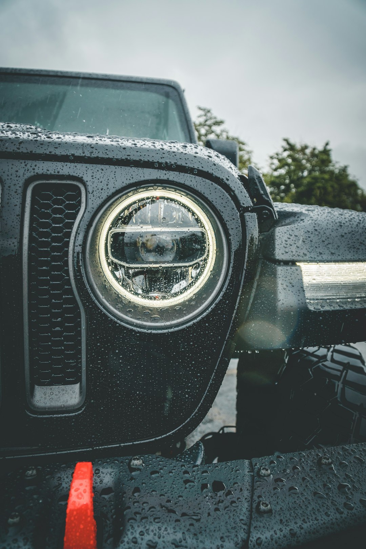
From where the picture was taken, the mesh grille insert is about 52 centimeters away.
In camera coordinates, the spot at pixel (191, 267) has a depth of 55 centimeters.
distance from the headlight lens at pixel (159, 256) to the mesh grille insert at pixel (53, 287) is roughly 16 centimeters
The camera sees the headlight housing bezel at a depth of 55 centimeters.
